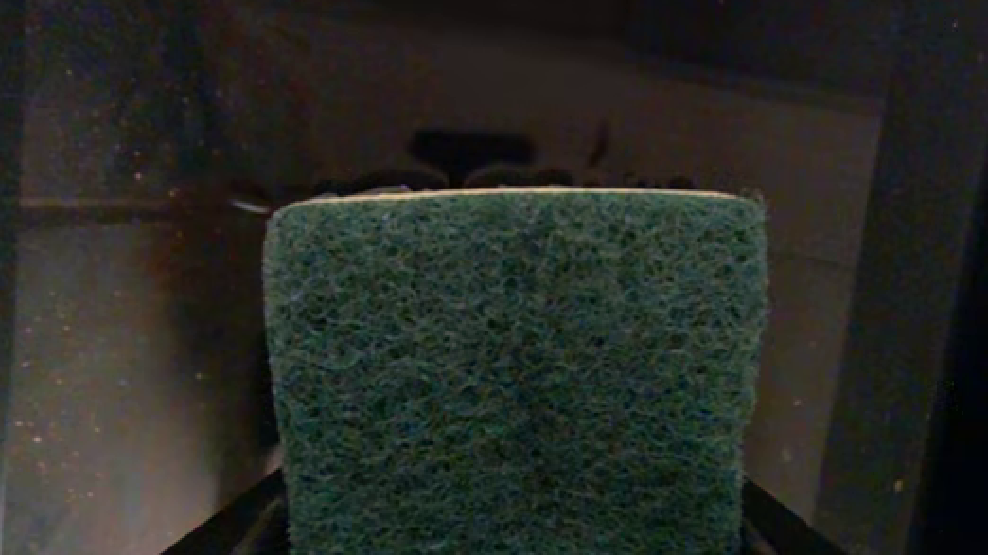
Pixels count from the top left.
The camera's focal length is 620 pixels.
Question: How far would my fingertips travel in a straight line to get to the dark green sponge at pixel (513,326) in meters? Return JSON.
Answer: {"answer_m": 0.039}

